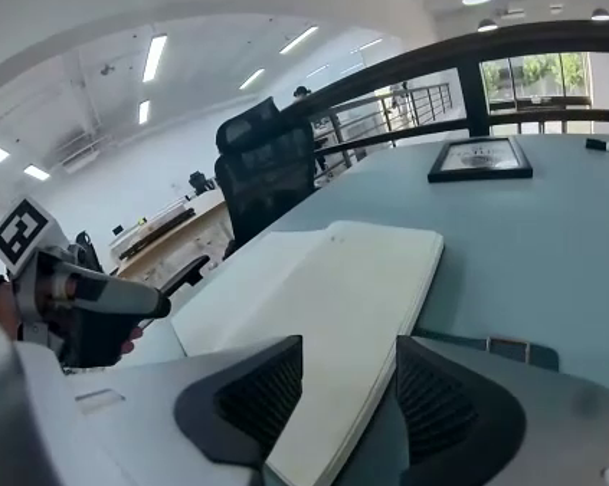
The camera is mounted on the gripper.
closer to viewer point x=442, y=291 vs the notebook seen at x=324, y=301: point x=442, y=291
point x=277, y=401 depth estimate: 8 centimeters
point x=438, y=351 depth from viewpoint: 6 centimeters
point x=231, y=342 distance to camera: 18 centimeters
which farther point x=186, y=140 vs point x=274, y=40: point x=186, y=140
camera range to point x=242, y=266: 31 centimeters
